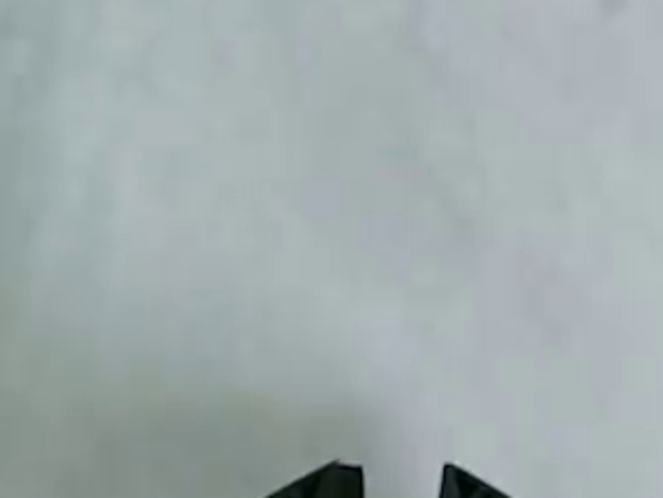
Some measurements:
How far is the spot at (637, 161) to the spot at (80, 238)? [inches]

3.1in

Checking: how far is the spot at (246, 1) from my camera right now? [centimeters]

14.8cm

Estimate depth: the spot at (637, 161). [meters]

0.138m

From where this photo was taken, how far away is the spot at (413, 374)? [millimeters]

134mm

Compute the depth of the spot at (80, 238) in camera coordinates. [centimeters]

14.2cm

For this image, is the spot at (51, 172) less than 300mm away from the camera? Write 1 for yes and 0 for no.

1

